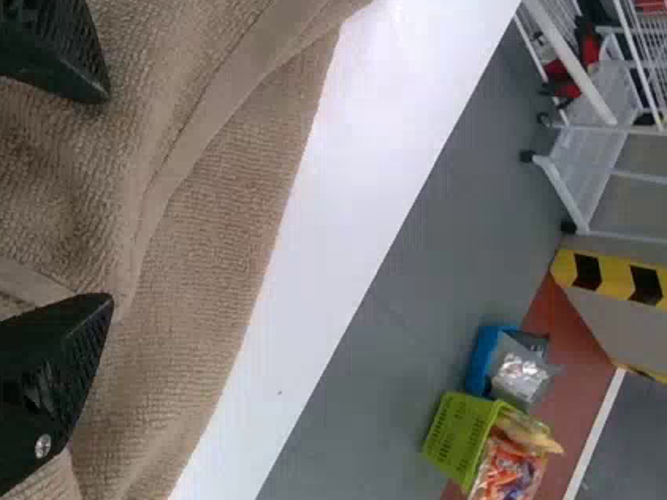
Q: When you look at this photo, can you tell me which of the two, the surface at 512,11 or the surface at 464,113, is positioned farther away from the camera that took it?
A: surface at 464,113
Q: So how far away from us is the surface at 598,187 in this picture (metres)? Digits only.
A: 2.09
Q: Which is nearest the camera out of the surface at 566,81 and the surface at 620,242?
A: surface at 566,81
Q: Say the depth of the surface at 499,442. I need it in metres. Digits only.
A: 1.67
